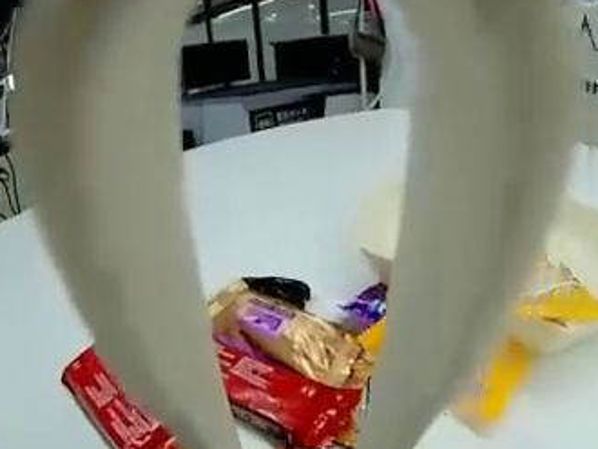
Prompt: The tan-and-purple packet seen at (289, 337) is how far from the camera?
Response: 17.0 cm

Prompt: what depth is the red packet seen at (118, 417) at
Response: 13.1 cm

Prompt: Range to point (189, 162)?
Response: 60.4 cm

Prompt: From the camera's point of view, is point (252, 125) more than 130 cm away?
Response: yes

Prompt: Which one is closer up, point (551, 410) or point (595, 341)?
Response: point (551, 410)

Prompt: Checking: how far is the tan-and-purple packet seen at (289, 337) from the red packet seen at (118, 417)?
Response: 8.5 cm

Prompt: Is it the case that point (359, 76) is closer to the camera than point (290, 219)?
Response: no

